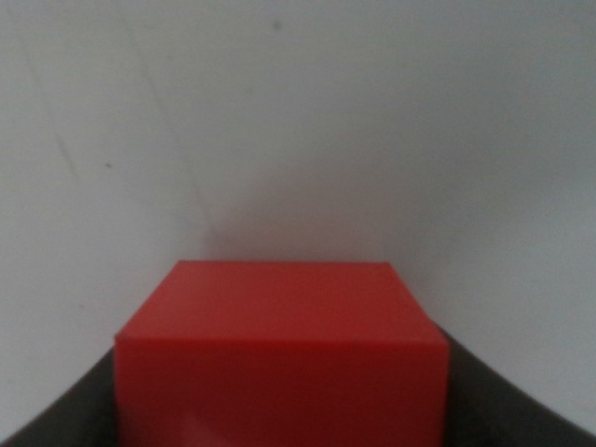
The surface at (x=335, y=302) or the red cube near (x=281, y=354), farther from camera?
the surface at (x=335, y=302)
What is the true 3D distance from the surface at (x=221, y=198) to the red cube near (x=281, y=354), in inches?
2.3 inches
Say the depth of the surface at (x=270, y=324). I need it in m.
0.099 meters
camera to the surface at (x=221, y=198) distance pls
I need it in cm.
14.0 centimeters
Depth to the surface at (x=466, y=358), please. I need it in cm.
10.0 centimeters
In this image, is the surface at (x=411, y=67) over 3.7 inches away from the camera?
yes
